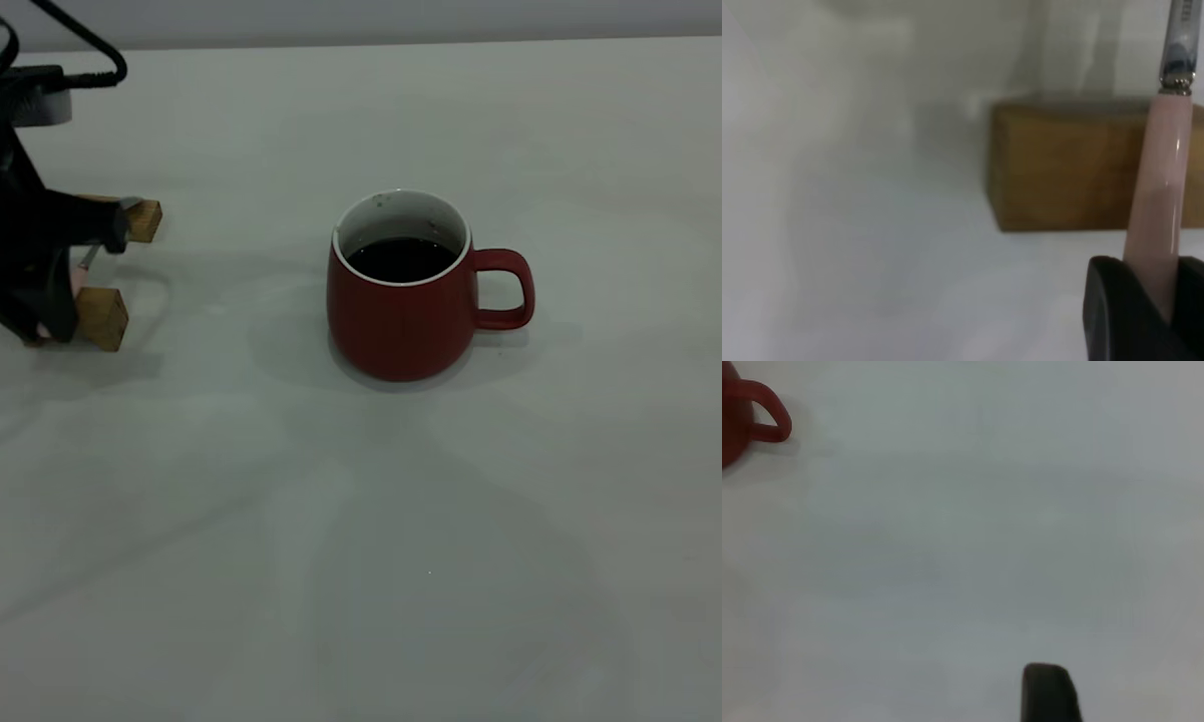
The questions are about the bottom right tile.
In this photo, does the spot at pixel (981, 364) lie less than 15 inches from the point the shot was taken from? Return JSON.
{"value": false}
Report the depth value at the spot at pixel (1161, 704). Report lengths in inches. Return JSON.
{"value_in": 19.2}
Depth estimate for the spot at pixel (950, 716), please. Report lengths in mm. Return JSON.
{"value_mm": 476}
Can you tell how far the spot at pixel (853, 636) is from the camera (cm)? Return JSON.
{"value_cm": 49.9}
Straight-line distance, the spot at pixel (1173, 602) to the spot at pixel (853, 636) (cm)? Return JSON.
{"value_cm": 23.4}
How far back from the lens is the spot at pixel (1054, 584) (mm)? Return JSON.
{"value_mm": 524}
